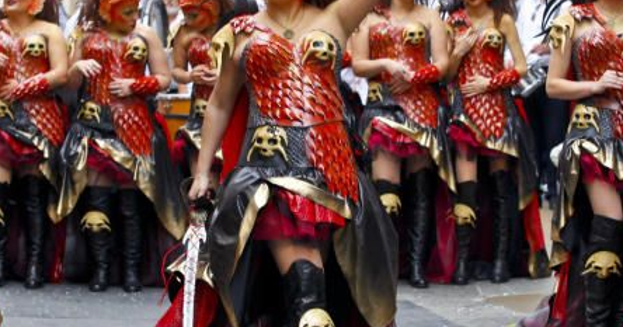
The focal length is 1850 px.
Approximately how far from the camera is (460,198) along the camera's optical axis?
1355 cm

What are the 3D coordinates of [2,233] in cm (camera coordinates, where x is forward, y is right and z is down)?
(1354, -226, 51)

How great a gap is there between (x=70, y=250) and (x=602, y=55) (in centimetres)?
519

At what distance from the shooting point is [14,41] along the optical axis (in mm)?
13244

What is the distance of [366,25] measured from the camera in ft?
44.2

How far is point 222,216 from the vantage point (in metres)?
7.99

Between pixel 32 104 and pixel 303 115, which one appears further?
pixel 32 104

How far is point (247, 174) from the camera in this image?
7989mm

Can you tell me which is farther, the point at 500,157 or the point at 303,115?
the point at 500,157

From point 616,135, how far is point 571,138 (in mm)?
278

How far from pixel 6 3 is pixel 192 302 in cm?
592

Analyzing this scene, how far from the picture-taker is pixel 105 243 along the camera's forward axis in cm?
1357

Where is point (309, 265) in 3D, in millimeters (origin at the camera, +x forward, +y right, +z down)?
(7875, -9, 436)

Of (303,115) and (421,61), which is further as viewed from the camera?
(421,61)

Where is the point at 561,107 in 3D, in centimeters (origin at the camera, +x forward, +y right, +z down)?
(1736, 234, -52)

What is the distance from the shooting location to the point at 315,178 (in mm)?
7942

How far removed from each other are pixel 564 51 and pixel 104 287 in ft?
14.9

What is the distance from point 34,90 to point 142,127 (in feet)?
2.90

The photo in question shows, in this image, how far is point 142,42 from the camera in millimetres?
13402

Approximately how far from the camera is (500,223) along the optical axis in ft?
45.4

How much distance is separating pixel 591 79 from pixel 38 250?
490 centimetres
